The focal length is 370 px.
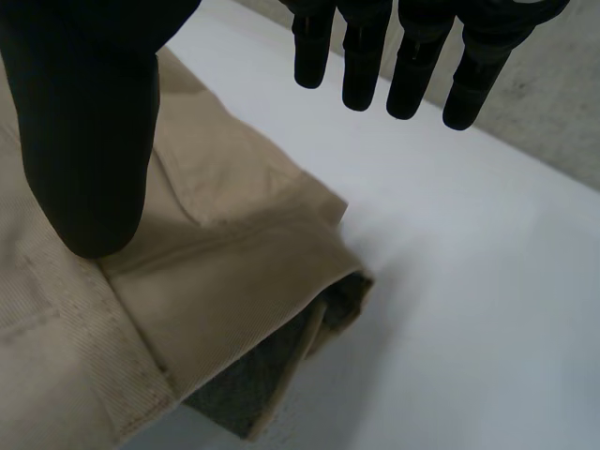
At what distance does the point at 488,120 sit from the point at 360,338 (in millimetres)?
502

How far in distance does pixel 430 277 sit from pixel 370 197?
0.085 m

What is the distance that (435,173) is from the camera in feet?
1.240

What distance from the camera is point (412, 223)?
0.290 metres

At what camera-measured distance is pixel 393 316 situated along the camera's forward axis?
0.211 meters

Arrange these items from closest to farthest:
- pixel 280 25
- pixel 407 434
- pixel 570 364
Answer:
1. pixel 407 434
2. pixel 570 364
3. pixel 280 25

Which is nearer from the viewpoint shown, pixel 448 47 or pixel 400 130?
pixel 400 130

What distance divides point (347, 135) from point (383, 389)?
0.887 feet

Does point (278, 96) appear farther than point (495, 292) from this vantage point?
Yes

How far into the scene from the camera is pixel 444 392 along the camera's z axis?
7.19 inches

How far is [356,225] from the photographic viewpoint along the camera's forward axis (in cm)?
26.6

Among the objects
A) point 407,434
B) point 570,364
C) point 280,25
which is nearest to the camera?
point 407,434

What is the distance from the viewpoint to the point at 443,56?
1.865 feet

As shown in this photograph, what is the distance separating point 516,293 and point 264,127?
0.244 m

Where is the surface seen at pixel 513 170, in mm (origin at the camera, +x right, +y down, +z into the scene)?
(274, -66, 465)

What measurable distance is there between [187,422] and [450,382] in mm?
130

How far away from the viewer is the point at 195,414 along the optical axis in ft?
0.473

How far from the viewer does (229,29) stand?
0.572 metres

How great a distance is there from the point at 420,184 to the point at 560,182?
10.88 inches

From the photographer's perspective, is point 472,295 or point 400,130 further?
point 400,130

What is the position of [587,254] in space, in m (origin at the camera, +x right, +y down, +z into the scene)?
(0.270, 0.030, 0.340)

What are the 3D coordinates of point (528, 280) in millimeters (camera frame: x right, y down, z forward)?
(175, 44, 277)

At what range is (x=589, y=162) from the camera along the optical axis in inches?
19.93
